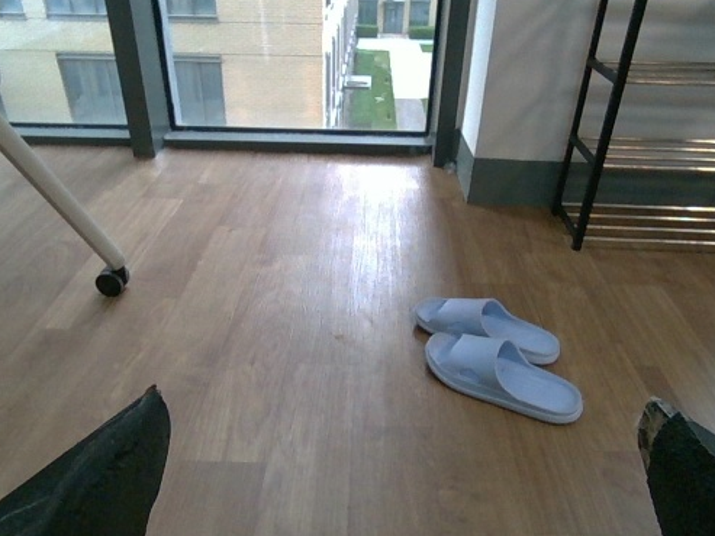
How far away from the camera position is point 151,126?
166.6 centimetres

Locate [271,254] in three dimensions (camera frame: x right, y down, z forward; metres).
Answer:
(-0.173, -0.027, 1.169)

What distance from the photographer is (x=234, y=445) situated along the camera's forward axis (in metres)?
0.726

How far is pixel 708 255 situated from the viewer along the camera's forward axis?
1179 mm

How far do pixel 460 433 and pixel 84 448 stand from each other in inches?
28.47

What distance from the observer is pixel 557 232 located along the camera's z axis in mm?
1269

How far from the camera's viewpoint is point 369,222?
130.0 centimetres

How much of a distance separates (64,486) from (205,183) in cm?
150.0

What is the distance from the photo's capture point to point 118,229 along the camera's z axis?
126.5 cm

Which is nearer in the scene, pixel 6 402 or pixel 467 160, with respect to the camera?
pixel 6 402

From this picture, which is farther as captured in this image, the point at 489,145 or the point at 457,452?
the point at 489,145

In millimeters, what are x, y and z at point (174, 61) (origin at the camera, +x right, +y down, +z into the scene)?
(-544, -614, 1729)

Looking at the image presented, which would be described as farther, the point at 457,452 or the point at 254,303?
the point at 254,303

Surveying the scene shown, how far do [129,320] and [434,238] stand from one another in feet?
2.069

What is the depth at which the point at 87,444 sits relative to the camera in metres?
0.081

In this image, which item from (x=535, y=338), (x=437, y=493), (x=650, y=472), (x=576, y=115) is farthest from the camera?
(x=576, y=115)

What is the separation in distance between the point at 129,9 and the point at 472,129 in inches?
36.92

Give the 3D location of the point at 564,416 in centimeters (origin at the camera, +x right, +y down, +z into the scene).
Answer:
(27.4, 19.7, 76.1)

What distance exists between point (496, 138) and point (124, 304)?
34.07 inches

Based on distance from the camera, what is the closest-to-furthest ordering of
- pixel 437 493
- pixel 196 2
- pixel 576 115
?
pixel 437 493 < pixel 576 115 < pixel 196 2

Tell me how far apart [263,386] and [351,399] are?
130mm

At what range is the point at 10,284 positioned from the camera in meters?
1.059

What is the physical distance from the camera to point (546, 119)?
1.291 m
